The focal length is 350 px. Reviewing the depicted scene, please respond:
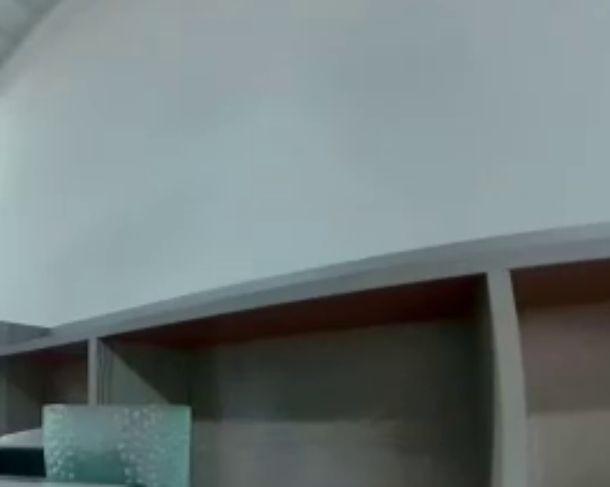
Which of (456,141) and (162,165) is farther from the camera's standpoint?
(162,165)

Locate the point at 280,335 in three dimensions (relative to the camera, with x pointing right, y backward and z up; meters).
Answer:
(-0.022, -0.339, -0.091)

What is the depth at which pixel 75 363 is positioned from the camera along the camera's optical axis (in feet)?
1.398

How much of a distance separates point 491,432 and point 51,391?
591 mm

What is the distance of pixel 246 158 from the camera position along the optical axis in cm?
45.2

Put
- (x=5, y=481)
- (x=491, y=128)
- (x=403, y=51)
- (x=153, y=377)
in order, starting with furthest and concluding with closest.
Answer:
1. (x=403, y=51)
2. (x=491, y=128)
3. (x=153, y=377)
4. (x=5, y=481)

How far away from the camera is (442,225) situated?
13.27 inches

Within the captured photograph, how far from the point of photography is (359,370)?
311mm

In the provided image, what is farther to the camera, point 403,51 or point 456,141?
point 403,51

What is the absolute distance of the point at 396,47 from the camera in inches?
16.94

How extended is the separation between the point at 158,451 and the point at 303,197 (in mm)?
319

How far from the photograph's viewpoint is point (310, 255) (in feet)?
1.219

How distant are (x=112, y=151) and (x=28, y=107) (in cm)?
64.1

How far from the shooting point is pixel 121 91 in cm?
64.8

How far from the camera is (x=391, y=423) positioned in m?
0.284

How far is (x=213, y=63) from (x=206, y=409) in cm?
52.0

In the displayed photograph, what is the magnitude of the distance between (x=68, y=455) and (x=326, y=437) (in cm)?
24.7

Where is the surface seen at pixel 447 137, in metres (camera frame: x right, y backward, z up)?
(0.144, -0.366, 0.110)

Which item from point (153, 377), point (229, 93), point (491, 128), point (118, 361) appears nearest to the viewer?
point (118, 361)

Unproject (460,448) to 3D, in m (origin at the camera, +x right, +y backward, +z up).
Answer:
(0.140, -0.257, -0.162)

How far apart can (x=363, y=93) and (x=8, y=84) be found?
1525 mm

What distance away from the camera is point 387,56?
0.430 meters

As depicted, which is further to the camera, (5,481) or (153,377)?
(153,377)
